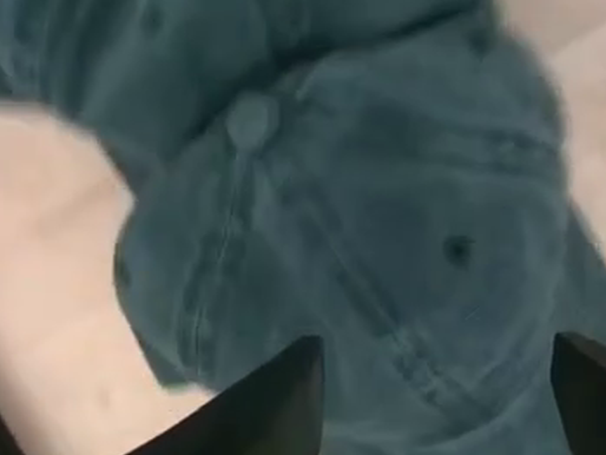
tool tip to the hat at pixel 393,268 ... 54 millimetres.
